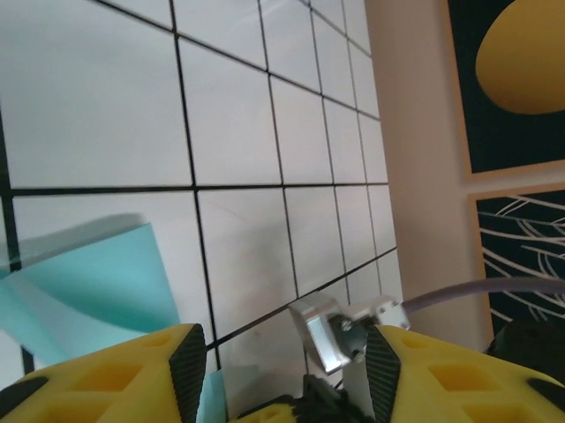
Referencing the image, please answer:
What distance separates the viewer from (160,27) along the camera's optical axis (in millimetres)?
215

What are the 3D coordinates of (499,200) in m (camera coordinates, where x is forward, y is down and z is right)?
(0.515, -0.020, 0.325)

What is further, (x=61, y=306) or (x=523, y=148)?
(x=523, y=148)

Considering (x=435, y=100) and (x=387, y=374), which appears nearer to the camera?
(x=387, y=374)

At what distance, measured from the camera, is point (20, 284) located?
0.141 metres

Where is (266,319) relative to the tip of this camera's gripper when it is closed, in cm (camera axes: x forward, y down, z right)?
(17.4, 4.7, -1.3)

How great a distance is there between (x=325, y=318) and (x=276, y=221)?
4.26 inches

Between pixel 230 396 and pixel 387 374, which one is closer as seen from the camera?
pixel 387 374

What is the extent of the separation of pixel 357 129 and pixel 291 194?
0.205 m

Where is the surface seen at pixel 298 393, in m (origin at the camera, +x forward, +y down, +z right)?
(0.293, 0.152, 0.015)

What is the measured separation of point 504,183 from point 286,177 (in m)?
0.381

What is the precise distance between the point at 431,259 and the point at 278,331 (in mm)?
383

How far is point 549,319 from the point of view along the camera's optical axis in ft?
1.630

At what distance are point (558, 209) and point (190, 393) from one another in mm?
572

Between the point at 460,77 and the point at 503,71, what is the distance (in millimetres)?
56

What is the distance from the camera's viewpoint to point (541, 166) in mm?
487

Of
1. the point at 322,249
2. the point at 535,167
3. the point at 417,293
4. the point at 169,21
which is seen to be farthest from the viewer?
the point at 417,293

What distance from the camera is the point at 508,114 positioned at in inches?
19.74

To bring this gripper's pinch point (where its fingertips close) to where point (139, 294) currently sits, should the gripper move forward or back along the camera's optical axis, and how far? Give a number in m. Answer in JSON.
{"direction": "forward", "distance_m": 0.090}

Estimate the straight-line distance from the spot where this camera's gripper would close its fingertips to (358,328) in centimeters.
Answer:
11.7

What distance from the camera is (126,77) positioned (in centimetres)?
19.2

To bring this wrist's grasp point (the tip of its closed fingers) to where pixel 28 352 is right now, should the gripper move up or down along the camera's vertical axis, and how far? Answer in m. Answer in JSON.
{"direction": "down", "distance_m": 0.023}

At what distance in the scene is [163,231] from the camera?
20.1 cm

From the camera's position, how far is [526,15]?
0.486 m

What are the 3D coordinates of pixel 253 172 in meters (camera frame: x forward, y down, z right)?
(0.275, -0.033, -0.021)

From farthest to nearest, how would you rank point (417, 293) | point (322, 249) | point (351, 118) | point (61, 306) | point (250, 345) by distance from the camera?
point (417, 293), point (351, 118), point (322, 249), point (250, 345), point (61, 306)

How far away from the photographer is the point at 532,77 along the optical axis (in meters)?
0.486
